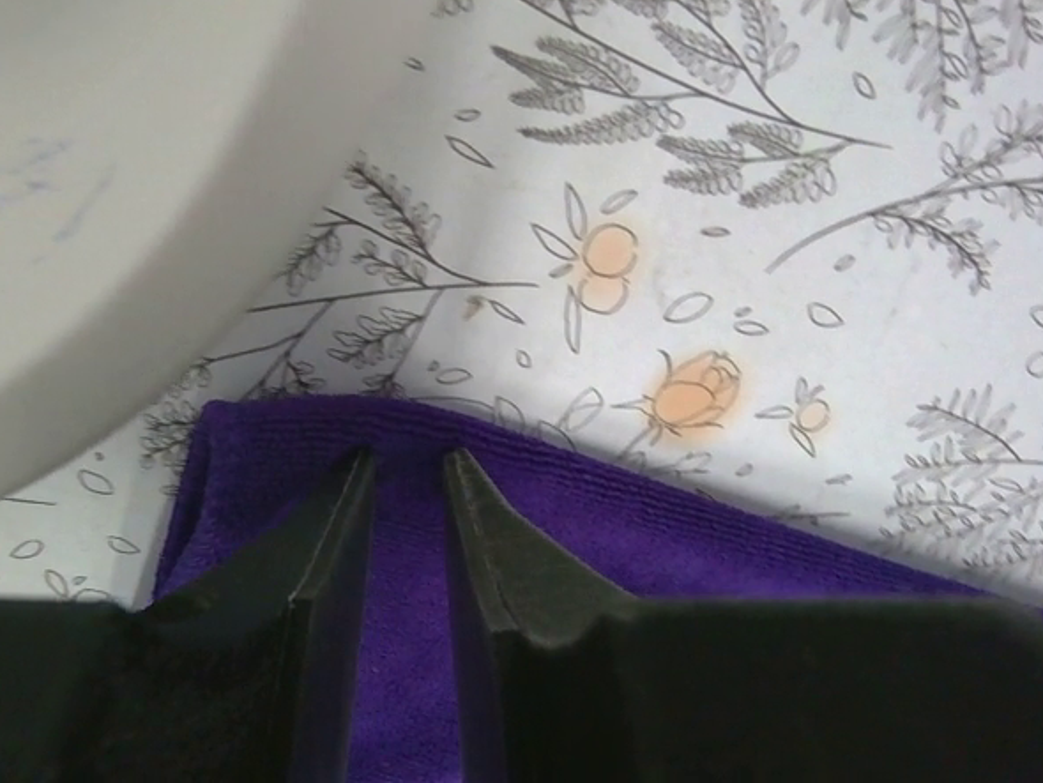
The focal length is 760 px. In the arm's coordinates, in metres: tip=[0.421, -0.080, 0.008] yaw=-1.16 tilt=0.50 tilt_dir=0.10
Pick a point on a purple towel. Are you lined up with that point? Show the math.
Purple towel: at (677, 545)
Where the gripper would land: (405, 466)
Offset right in the image ≈ 0.059 m
Offset up in the image ≈ -0.025 m
Image right, in the arm's axes = (cos(yaw), sin(yaw)) = (cos(-1.16), sin(-1.16)) = (0.399, -0.917)
Image up, in the arm's axes = (-sin(yaw), cos(yaw)) = (0.917, 0.399)
Move = offset right × image right + offset up × image up = 0.059 × (0.399, -0.917) + (-0.025) × (0.917, 0.399) = (0.001, -0.064) m
New position = tip + move = (0.421, -0.080) + (0.001, -0.064) = (0.422, -0.144) m
Distance to move = √(0.001² + (-0.064)²) = 0.064 m
Lined up (within 0.02 m)? 0.064 ≥ 0.02, so no
